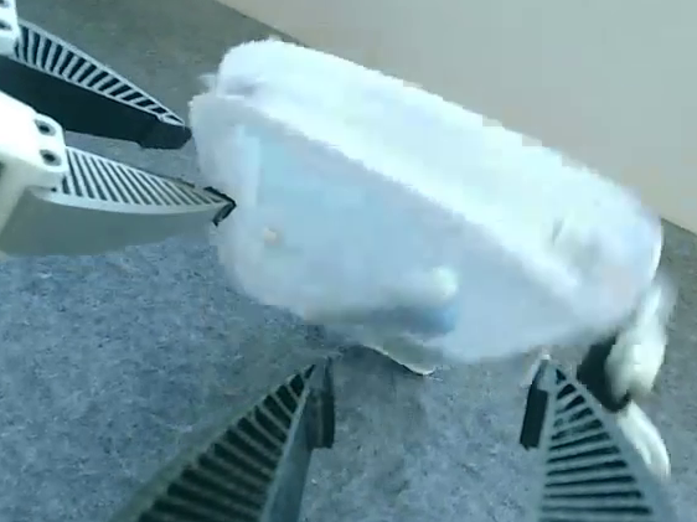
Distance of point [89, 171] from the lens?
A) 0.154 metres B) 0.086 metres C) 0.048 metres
A)

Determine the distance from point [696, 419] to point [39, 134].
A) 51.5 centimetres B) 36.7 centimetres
B)

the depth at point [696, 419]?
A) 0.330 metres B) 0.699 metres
A)

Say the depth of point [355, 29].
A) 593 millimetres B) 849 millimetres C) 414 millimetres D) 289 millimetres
A)

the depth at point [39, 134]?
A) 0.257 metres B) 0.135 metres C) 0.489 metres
B)

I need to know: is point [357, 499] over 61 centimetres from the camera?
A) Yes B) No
B)

